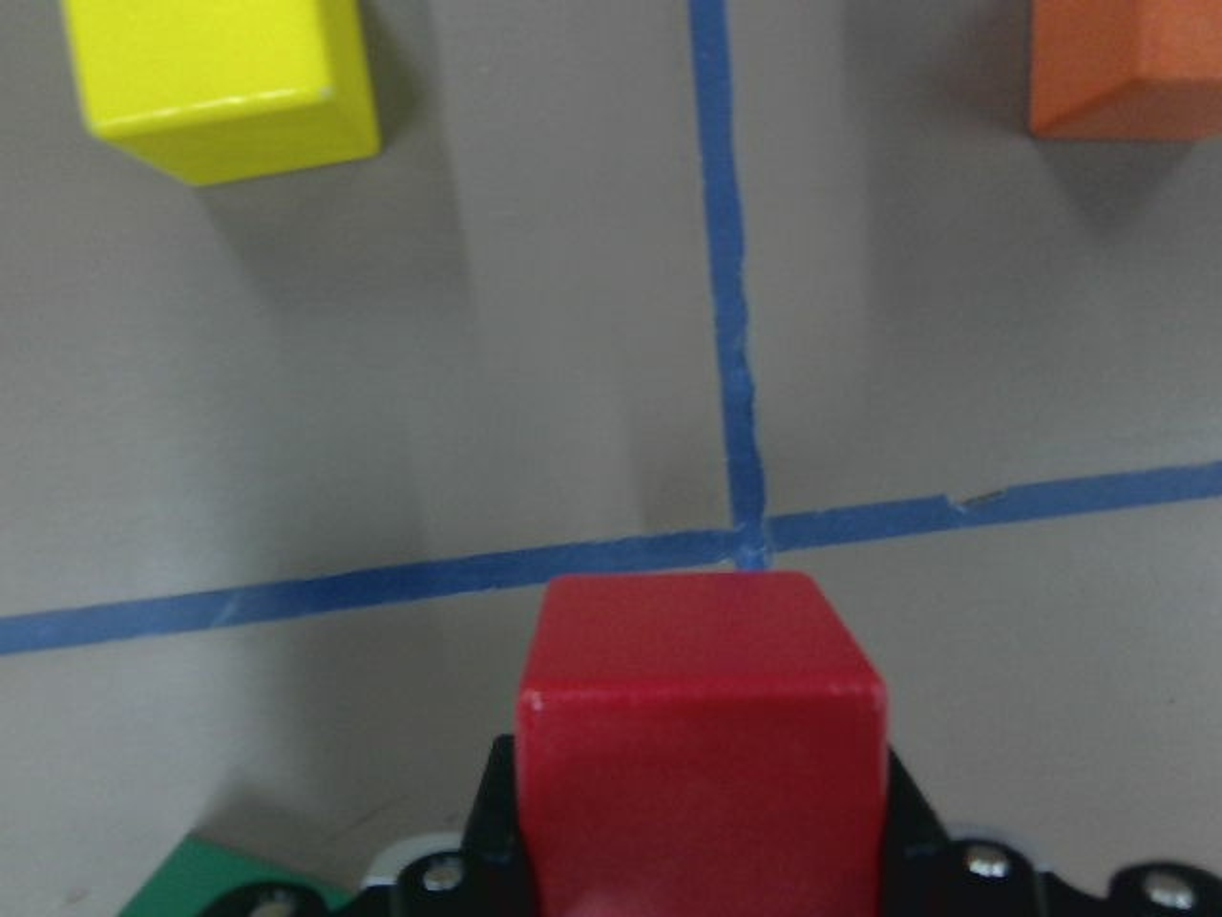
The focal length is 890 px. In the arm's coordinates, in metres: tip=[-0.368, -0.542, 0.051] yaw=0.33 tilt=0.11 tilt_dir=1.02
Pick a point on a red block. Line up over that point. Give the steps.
Red block: pixel (701, 715)
Going straight down, the gripper lands at: (684, 779)
Offset right in the picture ≈ -0.002 m
Offset up in the picture ≈ 0.023 m
Picture right, in the arm's axes = (cos(yaw), sin(yaw)) = (cos(0.33), sin(0.33)) = (0.946, 0.324)
Picture up, in the arm's axes = (-sin(yaw), cos(yaw)) = (-0.324, 0.946)
Move = offset right × picture right + offset up × picture up = -0.002 × (0.946, 0.324) + 0.023 × (-0.324, 0.946) = (-0.009, 0.021) m
New position = tip + move = (-0.368, -0.542) + (-0.009, 0.021) = (-0.377, -0.521) m
Distance to move = √((-0.009)² + 0.021²) = 0.023 m
Lined up already (within 0.02 m)? 0.023 ≥ 0.02, so no
